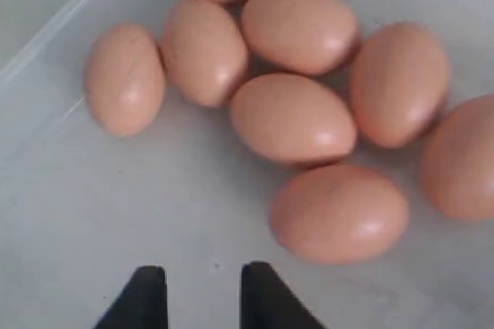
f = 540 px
One of the eggs has a width of fifty-four millimetres.
The depth at the eggs is two hundred thirty-four millimetres.
